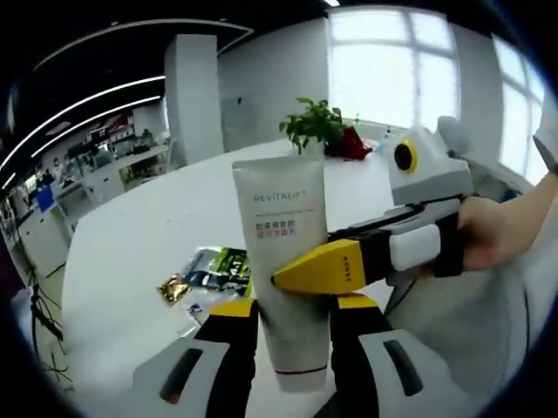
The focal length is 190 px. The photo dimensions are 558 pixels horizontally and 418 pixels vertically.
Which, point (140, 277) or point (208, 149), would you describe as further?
point (208, 149)

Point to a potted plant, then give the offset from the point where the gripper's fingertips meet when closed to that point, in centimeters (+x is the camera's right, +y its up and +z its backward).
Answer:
(318, 126), offset (19.2, 48.2, -76.7)

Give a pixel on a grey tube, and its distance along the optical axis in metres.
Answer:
(283,261), 0.088 metres

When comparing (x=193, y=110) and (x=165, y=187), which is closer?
(x=165, y=187)

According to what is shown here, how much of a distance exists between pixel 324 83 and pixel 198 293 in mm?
2744

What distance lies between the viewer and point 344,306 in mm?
80

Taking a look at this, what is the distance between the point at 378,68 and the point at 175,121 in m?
3.026

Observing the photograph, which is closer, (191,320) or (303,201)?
(303,201)

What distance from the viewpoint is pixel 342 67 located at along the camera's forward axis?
6.074 feet

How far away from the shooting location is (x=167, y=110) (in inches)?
93.40

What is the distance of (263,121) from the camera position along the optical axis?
9.892 ft

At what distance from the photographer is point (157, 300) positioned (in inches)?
10.40

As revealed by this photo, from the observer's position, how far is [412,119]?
64.68 inches

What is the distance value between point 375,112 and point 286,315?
2.531 metres

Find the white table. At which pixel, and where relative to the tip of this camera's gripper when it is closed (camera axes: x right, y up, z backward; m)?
(131, 244), offset (-0.445, -0.055, -0.278)

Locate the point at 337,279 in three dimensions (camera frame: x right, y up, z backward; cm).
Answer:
(2.5, -3.2, -7.7)

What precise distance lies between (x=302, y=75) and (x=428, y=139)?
2888mm

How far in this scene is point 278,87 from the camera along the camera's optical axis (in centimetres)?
253.8

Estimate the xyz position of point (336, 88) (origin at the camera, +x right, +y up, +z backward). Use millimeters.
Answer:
(742, 1644, -2054)

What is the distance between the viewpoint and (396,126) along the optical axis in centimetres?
182.1
